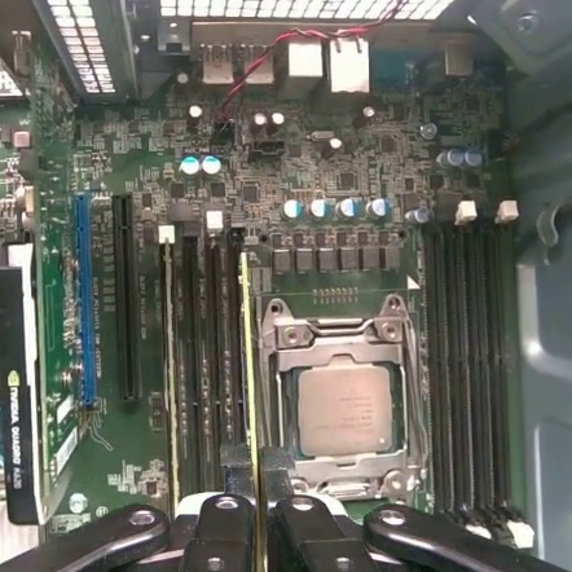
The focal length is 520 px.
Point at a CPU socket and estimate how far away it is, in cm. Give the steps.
Position in the image: (342, 407)
Endpoints: (338, 319), (344, 499)
Apparent size = sqrt((344 - 338)^2 + (499 - 319)^2) = 180 px
Physical size: about 8.2 cm
Distance = focal length * physical size / apparent size = 520 * 8.2 / 180 = 23.7 cm
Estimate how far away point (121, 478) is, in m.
0.229
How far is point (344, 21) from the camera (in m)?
0.205
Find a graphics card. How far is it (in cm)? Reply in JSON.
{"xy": [25, 382], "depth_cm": 15.8}
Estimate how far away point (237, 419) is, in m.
0.232
